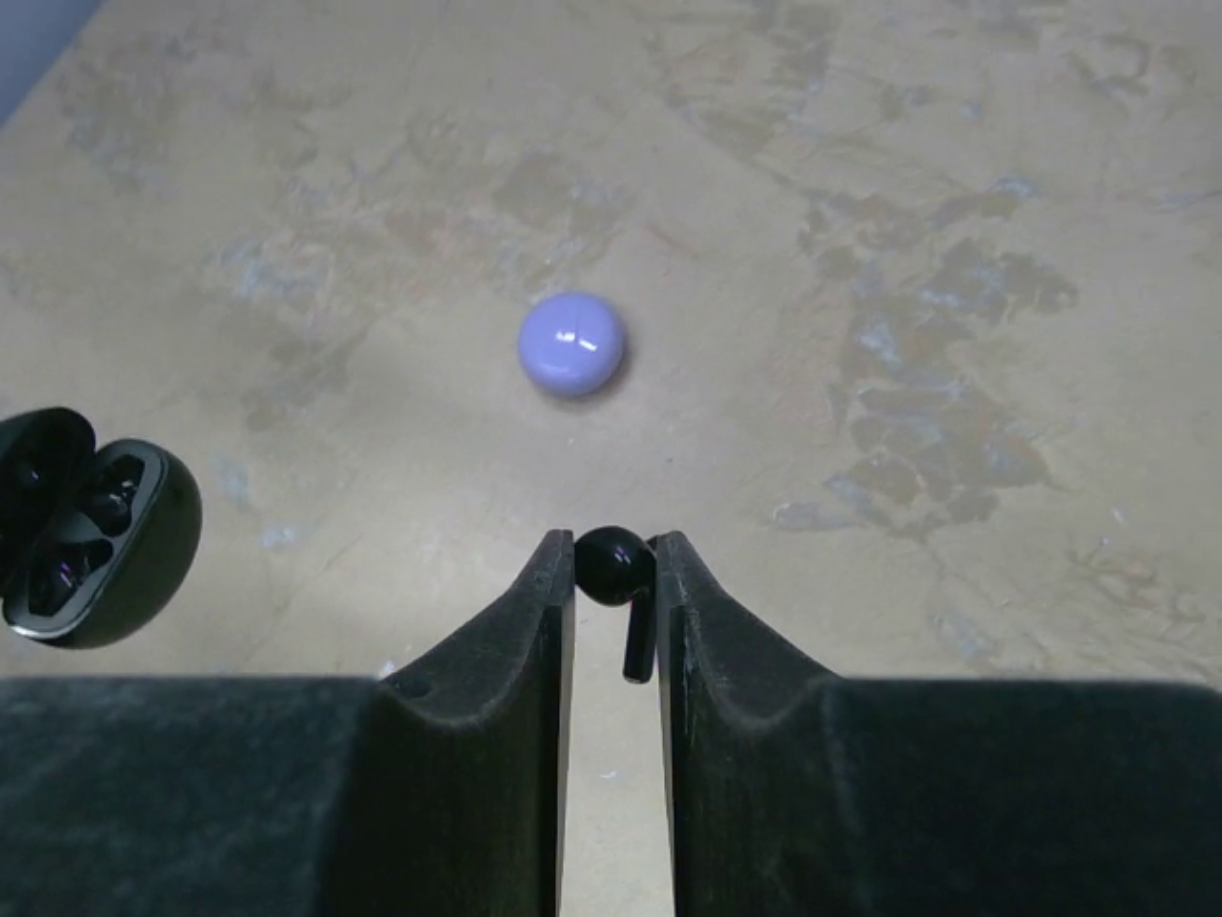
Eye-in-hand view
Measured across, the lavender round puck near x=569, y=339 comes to 4.7 centimetres.
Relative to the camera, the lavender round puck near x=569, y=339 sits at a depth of 33.9 centimetres.
